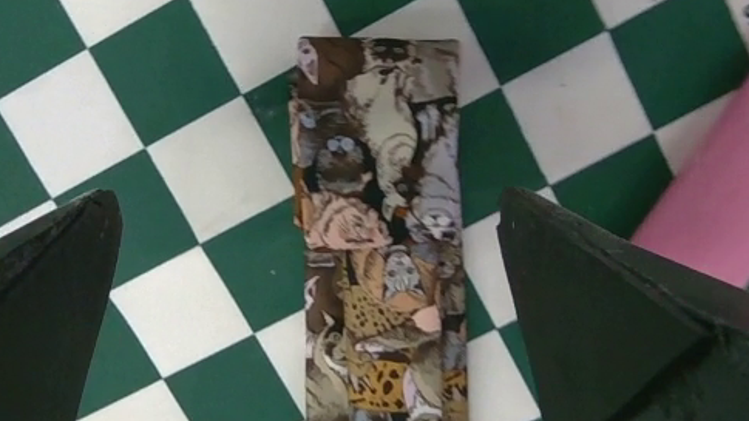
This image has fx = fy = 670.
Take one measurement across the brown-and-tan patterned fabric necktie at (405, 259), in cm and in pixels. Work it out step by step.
Real size ~ 5.0 cm
Opposite edges: (308, 262), (463, 258)
Apparent size = sqrt((463 - 308)**2 + (262 - 258)**2) = 155 px
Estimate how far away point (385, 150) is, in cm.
18.0
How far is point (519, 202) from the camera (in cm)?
13.7
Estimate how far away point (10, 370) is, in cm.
9.6
